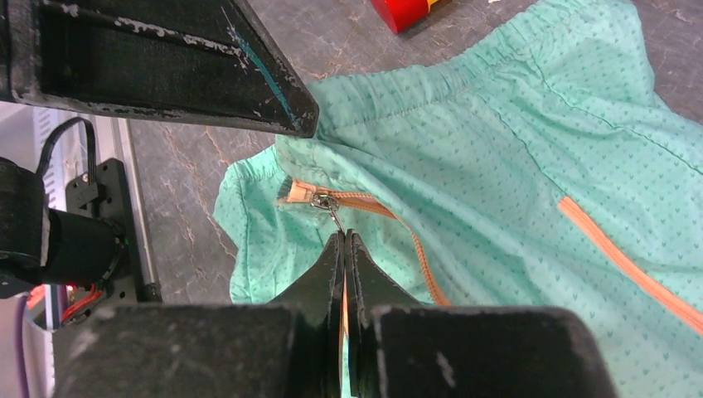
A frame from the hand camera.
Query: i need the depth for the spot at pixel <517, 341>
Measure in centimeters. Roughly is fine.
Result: Maybe 3 cm.
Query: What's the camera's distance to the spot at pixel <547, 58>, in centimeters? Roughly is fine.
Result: Around 23 cm.
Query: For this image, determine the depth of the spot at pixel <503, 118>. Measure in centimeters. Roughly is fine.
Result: Roughly 25 cm from the viewpoint.
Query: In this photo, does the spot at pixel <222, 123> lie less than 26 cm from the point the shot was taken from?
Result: Yes
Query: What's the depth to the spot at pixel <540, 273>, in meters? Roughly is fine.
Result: Roughly 0.21 m.
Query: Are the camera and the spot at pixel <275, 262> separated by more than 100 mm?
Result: Yes
